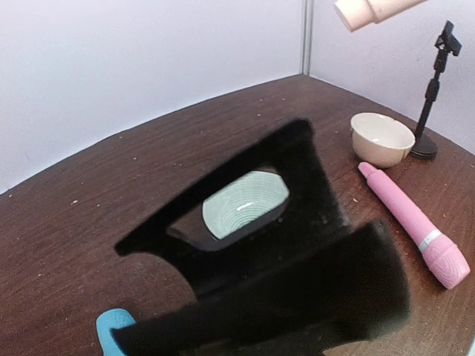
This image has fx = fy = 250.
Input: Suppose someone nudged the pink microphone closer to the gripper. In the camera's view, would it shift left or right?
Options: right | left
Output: left
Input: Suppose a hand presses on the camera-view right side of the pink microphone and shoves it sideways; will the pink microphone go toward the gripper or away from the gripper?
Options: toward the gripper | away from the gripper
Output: toward the gripper
